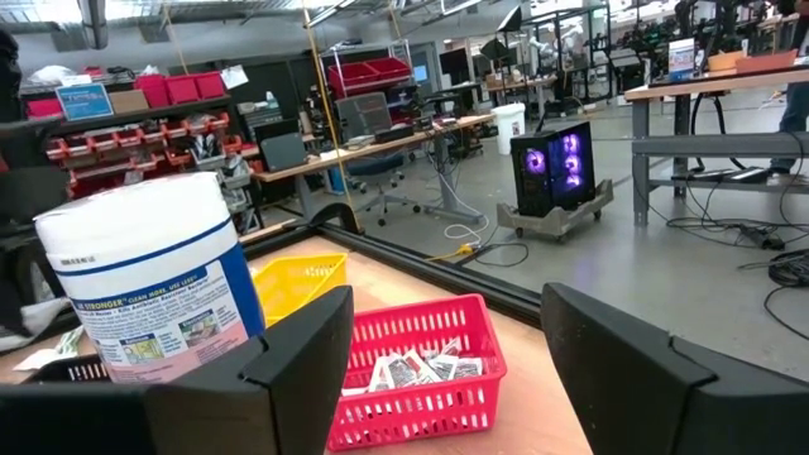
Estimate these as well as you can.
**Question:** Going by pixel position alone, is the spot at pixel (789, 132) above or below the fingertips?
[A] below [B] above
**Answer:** B

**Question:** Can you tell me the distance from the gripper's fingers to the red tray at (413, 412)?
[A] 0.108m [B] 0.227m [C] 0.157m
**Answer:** B

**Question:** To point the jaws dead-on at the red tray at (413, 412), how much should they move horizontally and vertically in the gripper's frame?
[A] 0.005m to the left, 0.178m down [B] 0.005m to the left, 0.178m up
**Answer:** A

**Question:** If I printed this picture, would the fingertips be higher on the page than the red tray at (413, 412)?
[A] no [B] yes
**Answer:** B

